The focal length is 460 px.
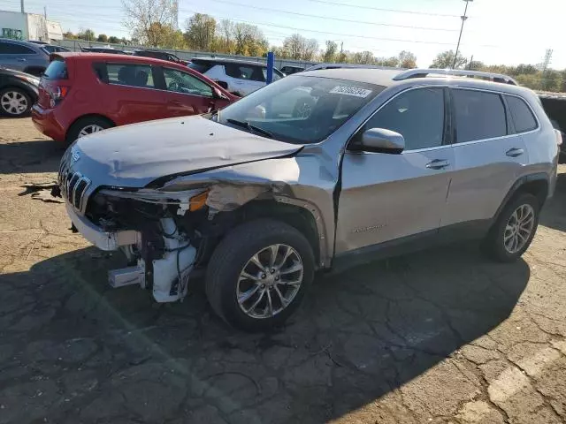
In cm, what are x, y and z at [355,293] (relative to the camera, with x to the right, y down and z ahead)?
(62, 70, 393)

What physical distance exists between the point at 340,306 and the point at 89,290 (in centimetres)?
197

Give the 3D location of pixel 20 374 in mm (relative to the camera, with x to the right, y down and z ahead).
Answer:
(-1514, 937, 2652)

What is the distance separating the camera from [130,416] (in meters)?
2.42

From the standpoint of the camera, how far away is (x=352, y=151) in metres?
3.31

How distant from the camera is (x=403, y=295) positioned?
3.99m

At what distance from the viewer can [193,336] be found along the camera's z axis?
10.3 feet

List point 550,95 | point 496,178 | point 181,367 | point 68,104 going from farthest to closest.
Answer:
point 550,95 > point 68,104 > point 496,178 > point 181,367

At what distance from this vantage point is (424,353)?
320 centimetres

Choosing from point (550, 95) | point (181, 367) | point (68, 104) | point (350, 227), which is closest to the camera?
point (181, 367)

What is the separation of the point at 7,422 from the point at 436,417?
2293 mm

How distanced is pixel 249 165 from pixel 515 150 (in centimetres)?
285

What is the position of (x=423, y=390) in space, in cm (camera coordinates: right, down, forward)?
(86, 110, 283)

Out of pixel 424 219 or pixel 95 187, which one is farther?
pixel 424 219

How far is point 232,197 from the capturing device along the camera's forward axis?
9.37 feet

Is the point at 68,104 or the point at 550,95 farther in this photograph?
the point at 550,95

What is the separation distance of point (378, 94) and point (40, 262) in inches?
123

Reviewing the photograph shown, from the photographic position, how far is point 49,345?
2.91 m

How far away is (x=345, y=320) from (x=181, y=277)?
1325 millimetres

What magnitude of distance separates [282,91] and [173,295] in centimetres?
219

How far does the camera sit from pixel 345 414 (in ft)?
8.50

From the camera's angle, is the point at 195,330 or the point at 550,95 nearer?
the point at 195,330

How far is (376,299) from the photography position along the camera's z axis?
12.7 ft
